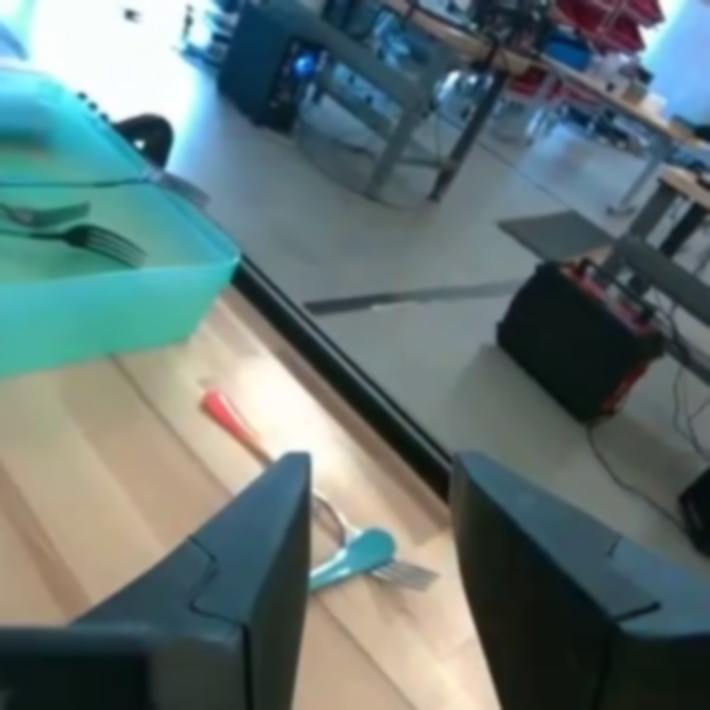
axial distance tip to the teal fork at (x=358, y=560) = 20.9 centimetres.
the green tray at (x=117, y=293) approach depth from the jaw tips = 26.7 centimetres.
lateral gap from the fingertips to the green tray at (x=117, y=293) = Left by 12.9 centimetres.
